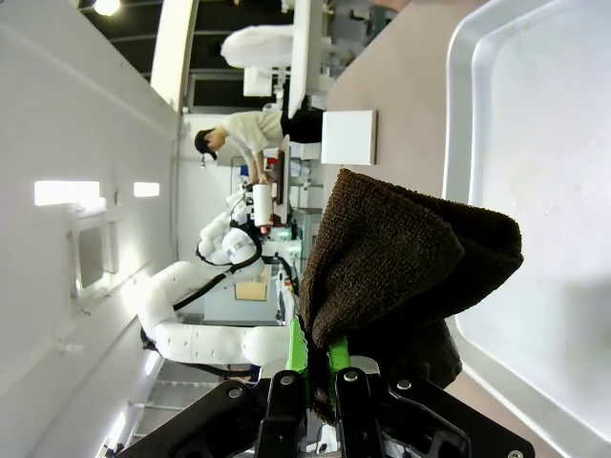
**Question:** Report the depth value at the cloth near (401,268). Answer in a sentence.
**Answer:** The scene depth at the cloth near (401,268) is 0.115 m.

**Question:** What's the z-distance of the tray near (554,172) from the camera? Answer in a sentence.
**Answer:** Along the camera's viewing axis, the tray near (554,172) is 0.226 m out.

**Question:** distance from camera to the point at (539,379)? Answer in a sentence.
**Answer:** The point at (539,379) lies at roughly 0.226 m from the camera.

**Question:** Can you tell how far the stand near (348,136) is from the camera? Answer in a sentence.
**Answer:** The stand near (348,136) has a depth from the camera of 0.668 m.

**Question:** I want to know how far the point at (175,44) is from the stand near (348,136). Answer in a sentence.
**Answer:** The straight-line distance between the point at (175,44) and the stand near (348,136) is 5.630 m.

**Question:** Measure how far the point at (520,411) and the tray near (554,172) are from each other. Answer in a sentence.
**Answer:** The direct distance between the point at (520,411) and the tray near (554,172) works out to 0.194 m.

